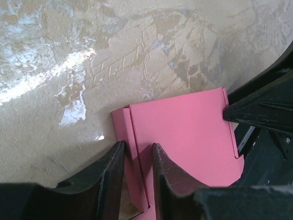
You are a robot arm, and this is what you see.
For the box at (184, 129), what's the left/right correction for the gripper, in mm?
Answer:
41 millimeters to the right.
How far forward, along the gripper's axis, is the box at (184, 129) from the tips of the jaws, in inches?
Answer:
0.9 inches.
